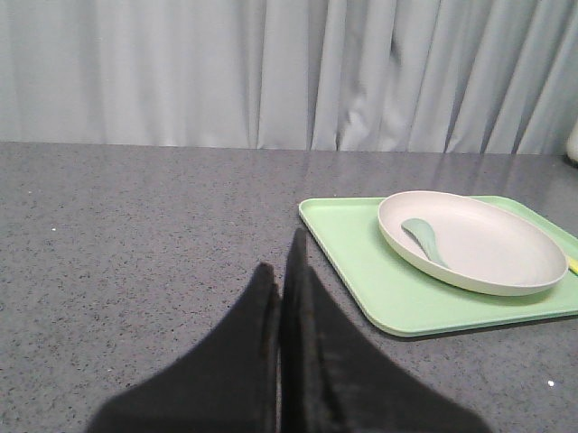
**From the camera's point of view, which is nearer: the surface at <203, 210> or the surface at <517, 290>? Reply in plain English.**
The surface at <517, 290> is closer to the camera.

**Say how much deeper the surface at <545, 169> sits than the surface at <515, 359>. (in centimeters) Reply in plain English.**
Around 53.7 cm deeper.

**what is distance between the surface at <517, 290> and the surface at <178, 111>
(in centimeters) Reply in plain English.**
Best guess: 56.8 cm.

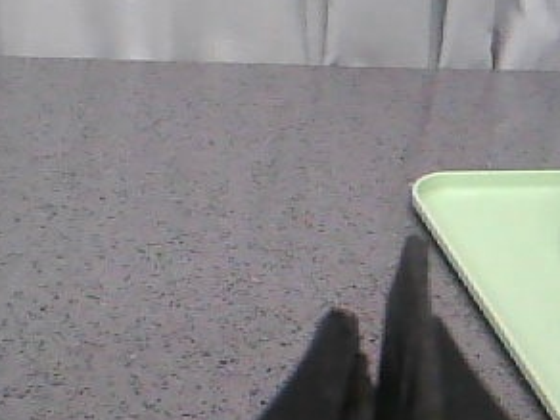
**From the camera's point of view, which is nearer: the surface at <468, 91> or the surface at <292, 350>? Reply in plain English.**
The surface at <292, 350> is closer to the camera.

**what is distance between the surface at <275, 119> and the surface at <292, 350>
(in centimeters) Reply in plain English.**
Best guess: 28.2 cm.

